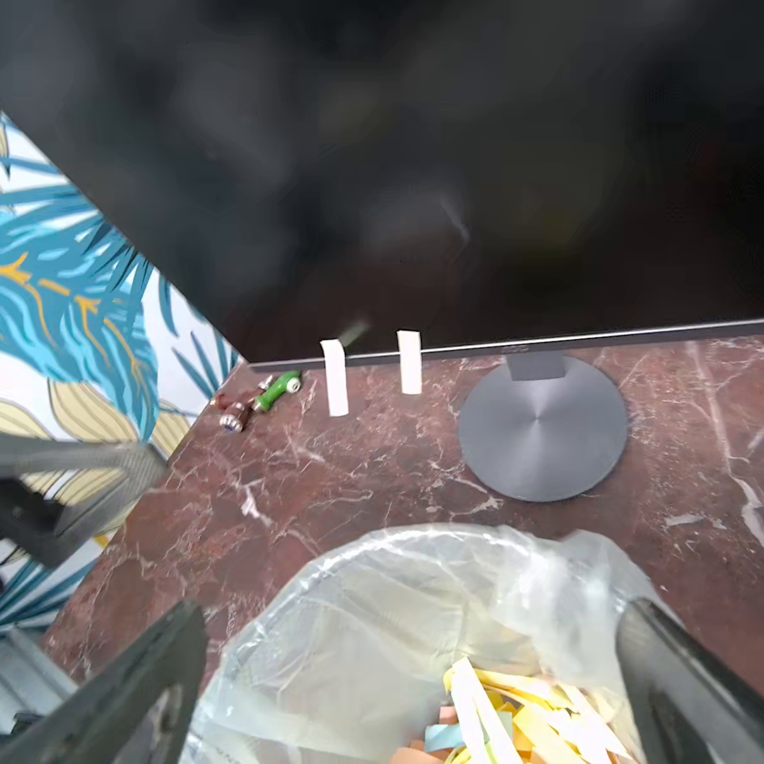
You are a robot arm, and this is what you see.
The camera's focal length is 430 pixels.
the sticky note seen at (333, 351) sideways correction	Left: 82 millimetres
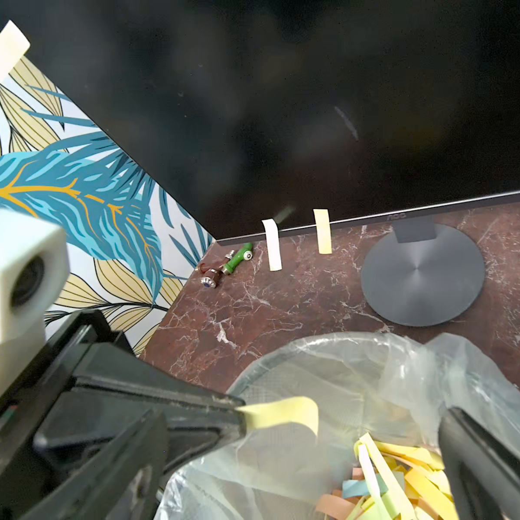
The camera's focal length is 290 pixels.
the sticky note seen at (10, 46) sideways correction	Left: 290 millimetres
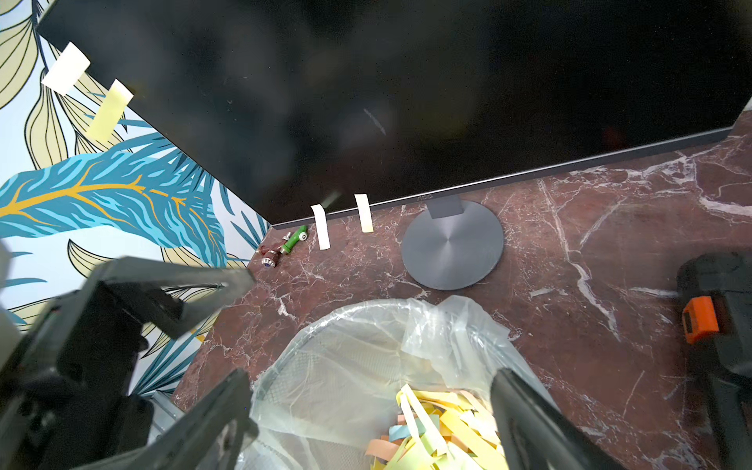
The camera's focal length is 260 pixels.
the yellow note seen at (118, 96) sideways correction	Left: 302 millimetres
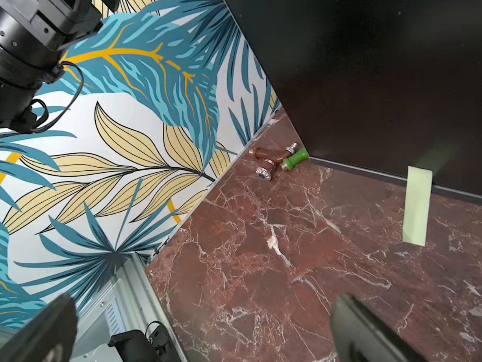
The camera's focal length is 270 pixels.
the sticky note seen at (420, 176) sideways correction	Right: 216 millimetres
